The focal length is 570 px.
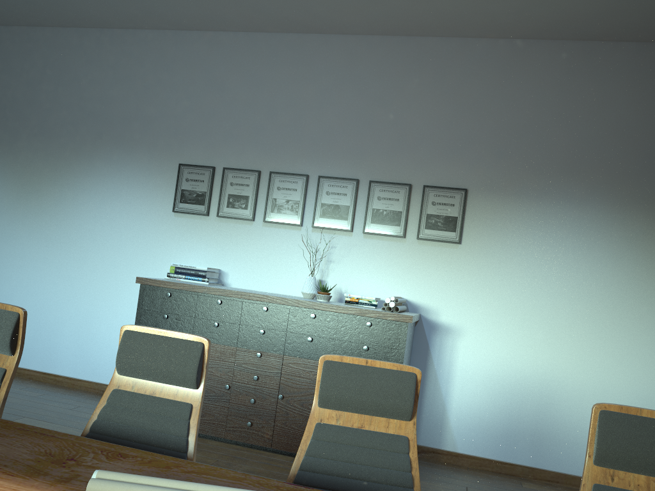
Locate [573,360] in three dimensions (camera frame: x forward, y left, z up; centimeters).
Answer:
(469, -204, -73)

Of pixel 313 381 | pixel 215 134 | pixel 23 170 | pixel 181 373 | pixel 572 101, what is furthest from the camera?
pixel 23 170

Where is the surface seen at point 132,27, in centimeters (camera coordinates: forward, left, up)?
(576, 199, 249)

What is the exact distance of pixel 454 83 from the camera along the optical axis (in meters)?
5.03

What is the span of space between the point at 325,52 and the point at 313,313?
2.54 metres

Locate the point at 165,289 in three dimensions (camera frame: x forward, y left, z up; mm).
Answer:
(4769, 1359, -154)

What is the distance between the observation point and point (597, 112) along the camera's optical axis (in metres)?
4.74

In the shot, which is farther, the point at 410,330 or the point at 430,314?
the point at 430,314

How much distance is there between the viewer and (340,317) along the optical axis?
441 cm

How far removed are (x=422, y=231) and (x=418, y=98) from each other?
47.8 inches

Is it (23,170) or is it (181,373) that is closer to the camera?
(181,373)

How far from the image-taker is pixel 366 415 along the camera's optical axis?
2161mm

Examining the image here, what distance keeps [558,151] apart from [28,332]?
5458 millimetres

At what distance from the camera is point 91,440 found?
1.80 metres

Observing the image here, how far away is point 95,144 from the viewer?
584cm

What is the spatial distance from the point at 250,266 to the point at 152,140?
166 centimetres

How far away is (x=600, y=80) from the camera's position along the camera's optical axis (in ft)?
15.6

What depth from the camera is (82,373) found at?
18.8 ft

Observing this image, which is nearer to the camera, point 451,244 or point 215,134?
point 451,244

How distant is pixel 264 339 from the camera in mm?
4541

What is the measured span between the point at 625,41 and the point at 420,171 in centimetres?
197

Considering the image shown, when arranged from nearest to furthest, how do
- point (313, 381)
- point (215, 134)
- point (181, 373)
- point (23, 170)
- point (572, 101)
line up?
1. point (181, 373)
2. point (313, 381)
3. point (572, 101)
4. point (215, 134)
5. point (23, 170)

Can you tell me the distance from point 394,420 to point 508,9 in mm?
3688
